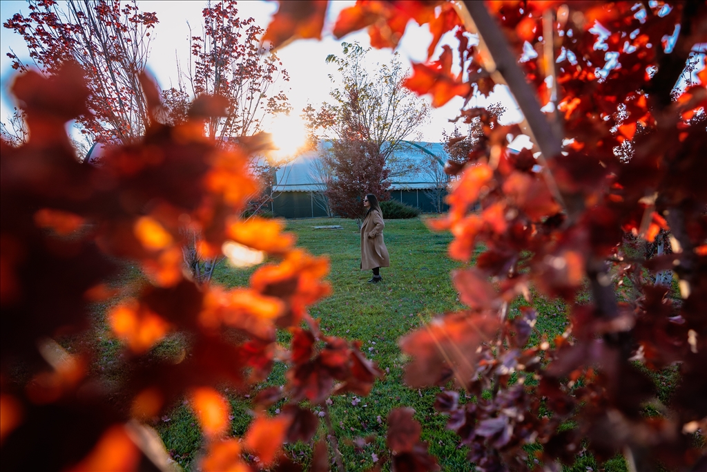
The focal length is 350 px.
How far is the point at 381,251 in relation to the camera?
7.71 m

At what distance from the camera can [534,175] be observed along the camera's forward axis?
2.35 ft

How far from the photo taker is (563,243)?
1.36ft

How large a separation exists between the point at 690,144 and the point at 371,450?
2733mm

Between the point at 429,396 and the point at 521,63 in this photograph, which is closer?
the point at 521,63

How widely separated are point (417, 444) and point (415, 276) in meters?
7.36

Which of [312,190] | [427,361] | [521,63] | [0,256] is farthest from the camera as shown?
[312,190]

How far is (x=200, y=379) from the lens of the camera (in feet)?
1.42

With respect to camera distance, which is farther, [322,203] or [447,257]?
[322,203]

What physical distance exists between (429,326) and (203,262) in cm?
516

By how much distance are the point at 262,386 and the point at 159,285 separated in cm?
340

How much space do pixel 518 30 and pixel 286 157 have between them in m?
7.71

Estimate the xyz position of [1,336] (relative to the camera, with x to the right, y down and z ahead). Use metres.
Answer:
(-0.38, 0.11, 0.37)

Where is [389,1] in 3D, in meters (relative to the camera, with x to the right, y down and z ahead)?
(0.06, -0.42, 0.61)

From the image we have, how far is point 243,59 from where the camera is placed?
194 inches

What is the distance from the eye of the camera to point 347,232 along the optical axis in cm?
1733

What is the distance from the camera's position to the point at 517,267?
0.71m

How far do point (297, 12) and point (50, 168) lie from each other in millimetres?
425

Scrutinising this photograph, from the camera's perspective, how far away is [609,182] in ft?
2.08

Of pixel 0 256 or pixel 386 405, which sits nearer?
pixel 0 256

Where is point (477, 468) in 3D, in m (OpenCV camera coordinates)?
(0.31, 0.58, 0.87)

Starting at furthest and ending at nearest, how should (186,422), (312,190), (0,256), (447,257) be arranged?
(312,190)
(447,257)
(186,422)
(0,256)

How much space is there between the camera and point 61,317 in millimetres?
383
